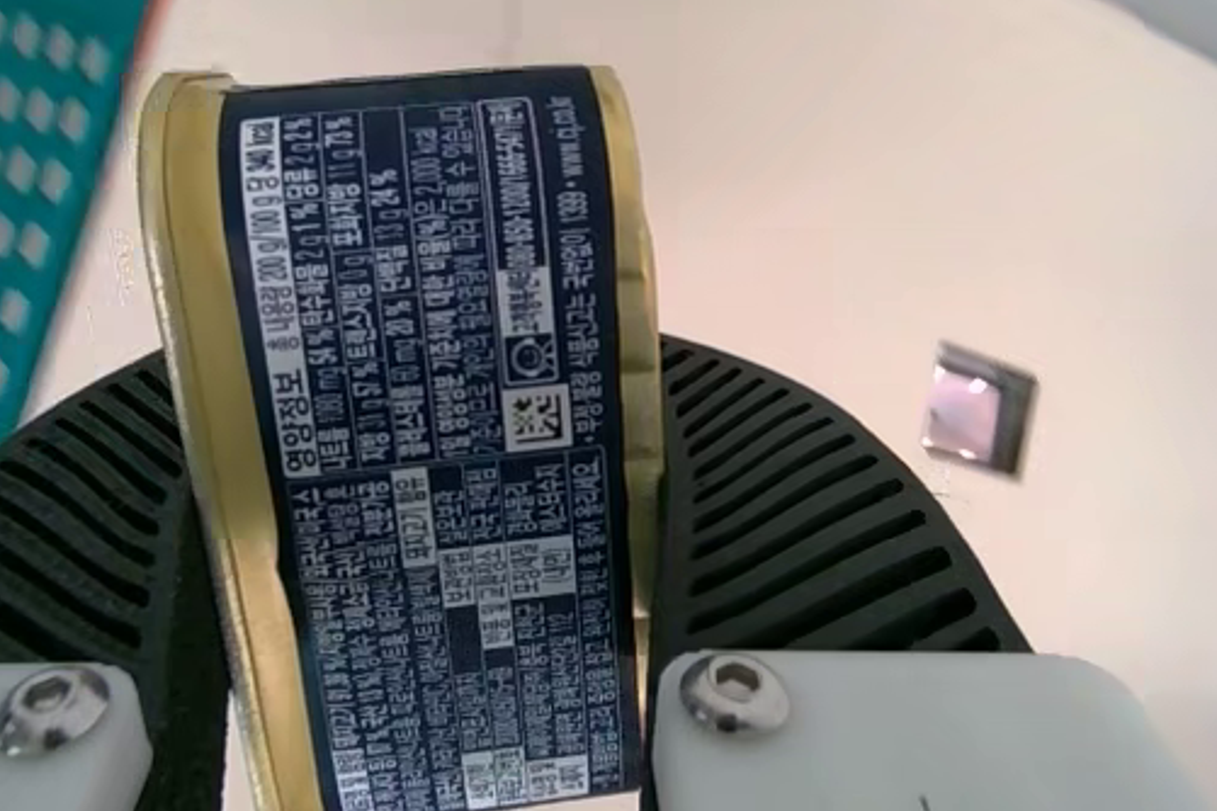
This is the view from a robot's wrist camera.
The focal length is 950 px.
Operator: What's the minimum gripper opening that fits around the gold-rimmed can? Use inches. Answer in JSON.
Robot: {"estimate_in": 1.9}
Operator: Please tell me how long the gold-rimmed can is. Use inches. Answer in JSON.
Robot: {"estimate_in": 3.2}
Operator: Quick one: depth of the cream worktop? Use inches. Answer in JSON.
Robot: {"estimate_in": 16.0}
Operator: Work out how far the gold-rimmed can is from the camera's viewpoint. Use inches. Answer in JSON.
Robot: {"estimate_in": 3.8}
